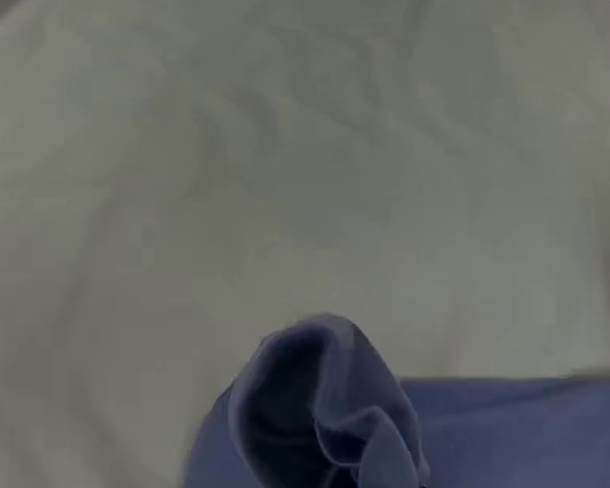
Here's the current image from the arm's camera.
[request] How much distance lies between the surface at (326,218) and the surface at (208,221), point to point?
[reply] Looks like 8.5 centimeters.
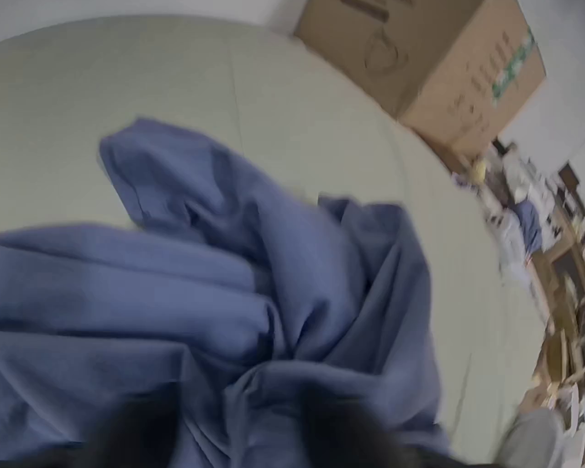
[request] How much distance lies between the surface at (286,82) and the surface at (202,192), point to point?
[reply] Looks like 34.3 centimeters.
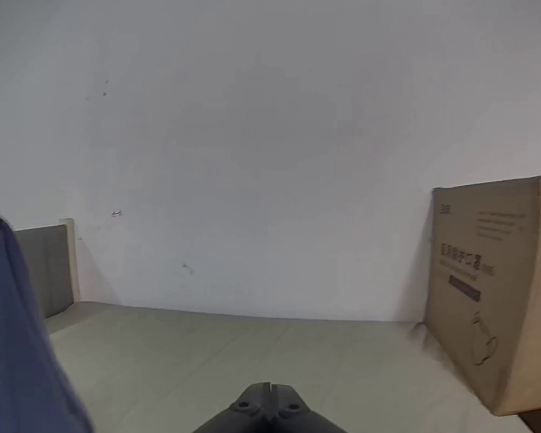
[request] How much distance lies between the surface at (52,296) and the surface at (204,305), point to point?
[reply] Looks like 66.6 centimeters.
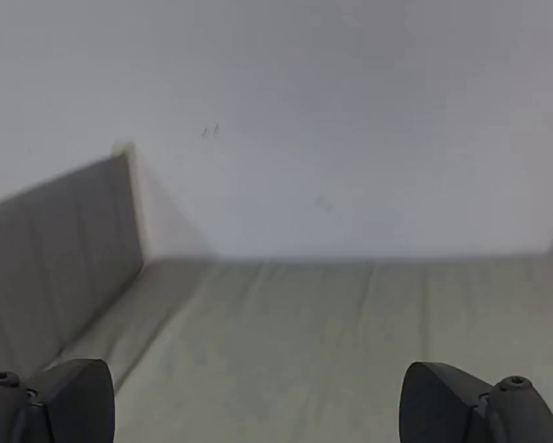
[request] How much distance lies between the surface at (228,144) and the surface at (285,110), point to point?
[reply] Looks like 19.9 centimeters.
